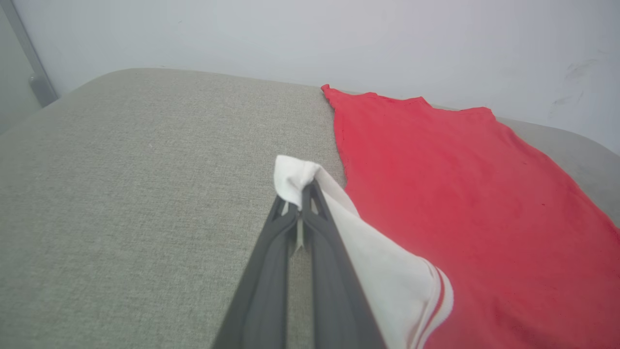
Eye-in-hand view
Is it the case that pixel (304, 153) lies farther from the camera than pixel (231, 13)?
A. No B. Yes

A

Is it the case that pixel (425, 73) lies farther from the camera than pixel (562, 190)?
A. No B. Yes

B

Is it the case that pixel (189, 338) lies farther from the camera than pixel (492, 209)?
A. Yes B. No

B

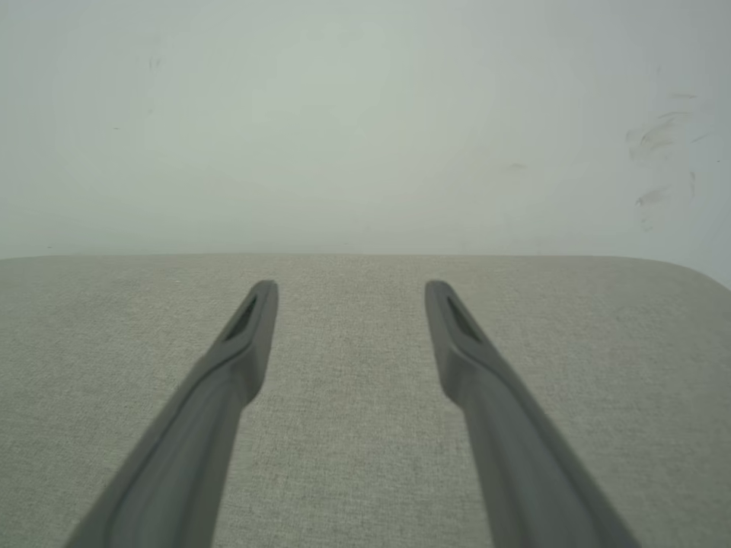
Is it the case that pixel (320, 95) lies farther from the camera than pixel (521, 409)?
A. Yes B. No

A

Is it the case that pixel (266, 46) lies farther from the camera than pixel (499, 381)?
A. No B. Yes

B

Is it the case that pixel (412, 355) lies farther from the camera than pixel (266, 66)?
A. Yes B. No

B

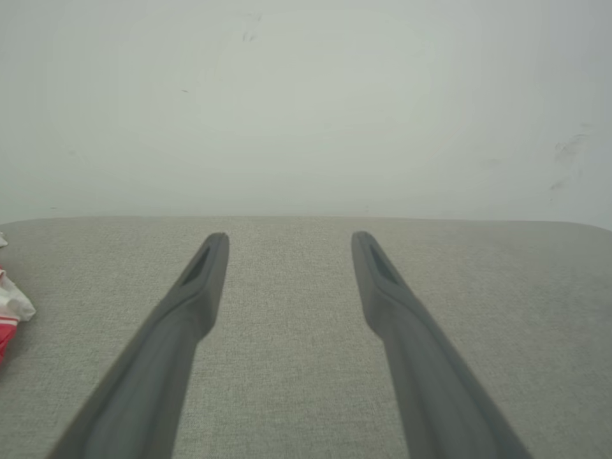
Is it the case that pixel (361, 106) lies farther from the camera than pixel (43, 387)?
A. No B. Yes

B

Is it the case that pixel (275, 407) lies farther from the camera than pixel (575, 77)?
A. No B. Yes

A

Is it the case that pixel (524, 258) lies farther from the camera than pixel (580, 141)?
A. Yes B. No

B

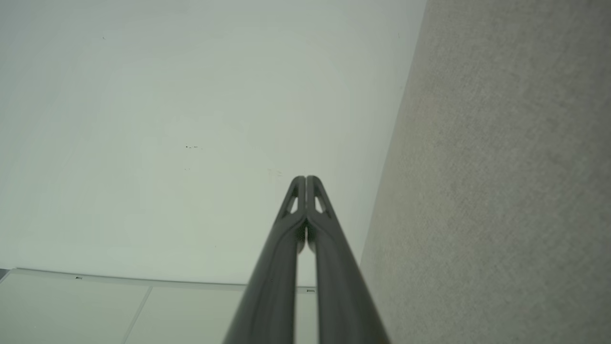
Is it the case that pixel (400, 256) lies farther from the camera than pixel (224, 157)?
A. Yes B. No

B

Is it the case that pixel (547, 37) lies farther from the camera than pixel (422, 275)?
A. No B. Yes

A

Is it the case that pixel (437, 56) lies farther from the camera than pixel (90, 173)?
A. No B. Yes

A

